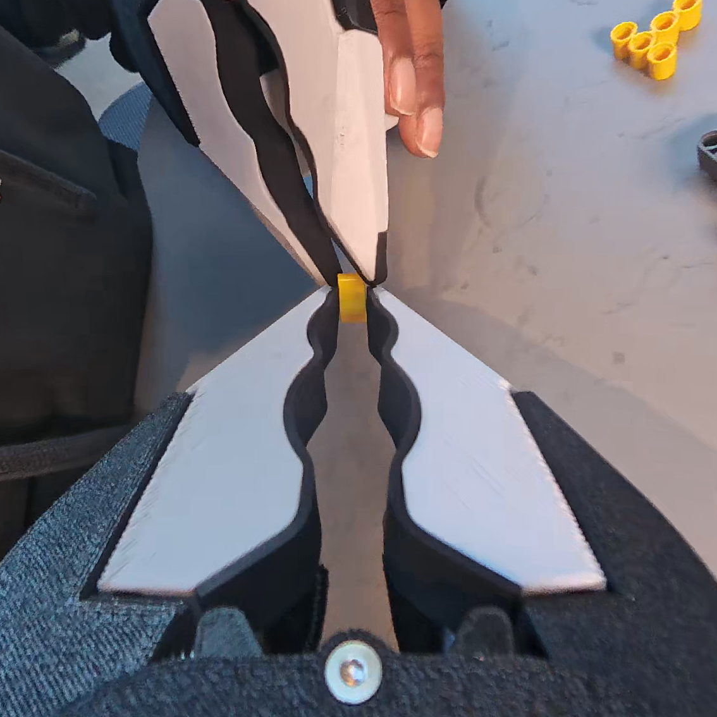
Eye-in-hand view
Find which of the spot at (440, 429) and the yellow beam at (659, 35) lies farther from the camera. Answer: Looks like the yellow beam at (659, 35).
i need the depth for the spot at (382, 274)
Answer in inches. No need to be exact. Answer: The camera is 6 inches from the spot at (382, 274).
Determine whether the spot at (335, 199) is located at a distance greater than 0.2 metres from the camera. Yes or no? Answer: No
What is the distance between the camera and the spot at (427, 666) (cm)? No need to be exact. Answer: Approximately 5 centimetres.
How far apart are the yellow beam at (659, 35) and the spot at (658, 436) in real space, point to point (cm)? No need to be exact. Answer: ~12 centimetres
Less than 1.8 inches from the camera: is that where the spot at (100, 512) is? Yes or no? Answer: No
